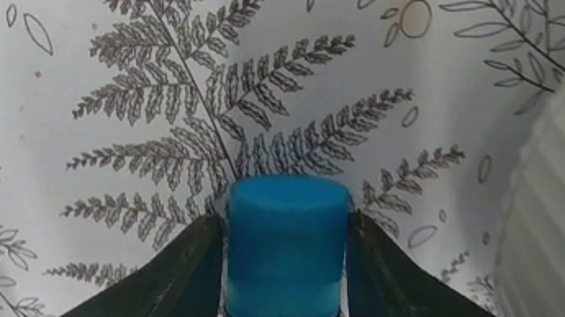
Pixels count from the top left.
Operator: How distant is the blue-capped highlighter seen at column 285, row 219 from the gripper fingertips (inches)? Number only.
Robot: 0.5
